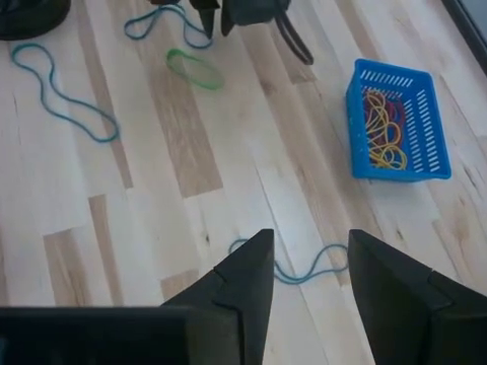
L/R of the blue basket seen at (405, 84) w.r.t. gripper:
Right
end effector advance needed to reach the blue basket seen at (405, 84):
374 millimeters
vertical TCP jog to the blue basket seen at (405, 84) in wrist frame:
26 millimeters up
